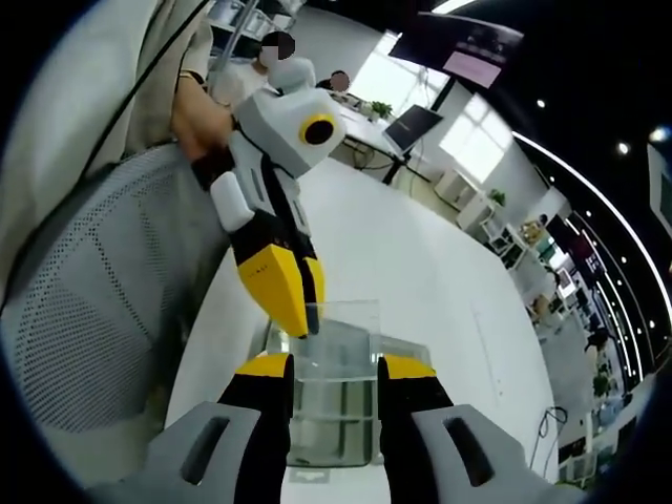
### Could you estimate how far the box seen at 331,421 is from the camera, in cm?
20.0 centimeters

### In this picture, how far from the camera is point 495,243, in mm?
2832 millimeters

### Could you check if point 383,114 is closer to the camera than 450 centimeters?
Yes

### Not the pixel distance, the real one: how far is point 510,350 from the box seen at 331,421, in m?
0.602 meters

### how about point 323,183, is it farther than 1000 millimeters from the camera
No

